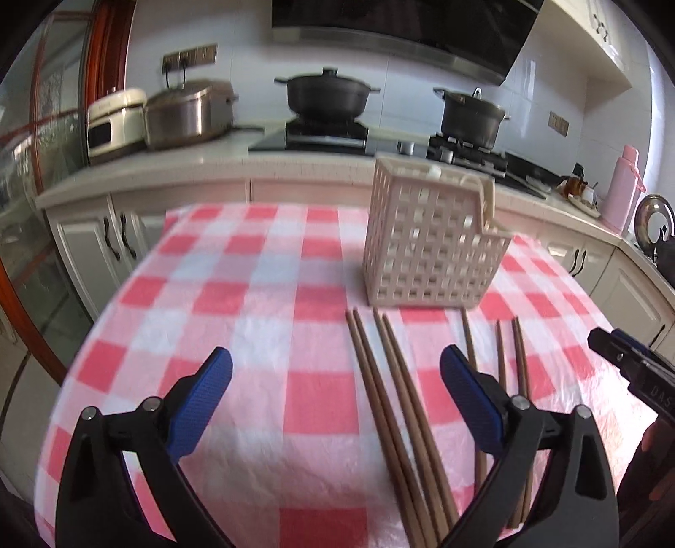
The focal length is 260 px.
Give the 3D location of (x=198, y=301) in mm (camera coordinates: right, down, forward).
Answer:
(-152, 27, 259)

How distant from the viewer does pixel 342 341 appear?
0.239 metres

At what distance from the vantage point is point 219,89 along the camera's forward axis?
558 millimetres

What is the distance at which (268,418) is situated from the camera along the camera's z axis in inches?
6.70

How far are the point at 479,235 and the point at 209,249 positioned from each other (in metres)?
0.344

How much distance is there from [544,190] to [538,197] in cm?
24.9

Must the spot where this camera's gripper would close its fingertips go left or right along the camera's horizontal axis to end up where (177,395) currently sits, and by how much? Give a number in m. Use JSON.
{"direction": "left", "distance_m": 0.055}

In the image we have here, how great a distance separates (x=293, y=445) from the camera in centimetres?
15.5

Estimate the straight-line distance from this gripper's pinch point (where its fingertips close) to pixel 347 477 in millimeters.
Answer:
102

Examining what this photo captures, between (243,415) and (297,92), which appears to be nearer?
(243,415)

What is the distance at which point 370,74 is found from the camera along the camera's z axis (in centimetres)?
76.7

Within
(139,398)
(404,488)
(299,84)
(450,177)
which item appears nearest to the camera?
(404,488)

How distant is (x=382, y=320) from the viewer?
0.262m

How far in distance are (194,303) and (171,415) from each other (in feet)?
0.727

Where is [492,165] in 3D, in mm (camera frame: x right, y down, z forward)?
(481, -347, 646)

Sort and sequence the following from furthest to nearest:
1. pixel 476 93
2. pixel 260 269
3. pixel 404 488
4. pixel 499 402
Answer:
pixel 476 93 > pixel 260 269 > pixel 404 488 > pixel 499 402

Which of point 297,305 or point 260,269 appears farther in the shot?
point 260,269

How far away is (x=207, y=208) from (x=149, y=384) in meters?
0.389

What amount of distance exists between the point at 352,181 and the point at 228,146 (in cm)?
35.7

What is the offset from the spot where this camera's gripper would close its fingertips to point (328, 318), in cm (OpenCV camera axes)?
(-0.7, 0.7, 13.0)

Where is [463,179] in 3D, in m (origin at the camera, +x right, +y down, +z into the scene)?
(0.146, -0.113, 0.260)

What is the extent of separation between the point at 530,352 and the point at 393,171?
25.4 centimetres

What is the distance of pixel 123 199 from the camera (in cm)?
43.9

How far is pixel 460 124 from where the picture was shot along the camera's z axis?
609mm

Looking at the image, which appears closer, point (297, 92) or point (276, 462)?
point (276, 462)

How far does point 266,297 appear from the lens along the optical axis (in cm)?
27.7

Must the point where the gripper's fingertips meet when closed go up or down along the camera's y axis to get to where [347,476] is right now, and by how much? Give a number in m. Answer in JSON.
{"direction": "down", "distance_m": 0.101}
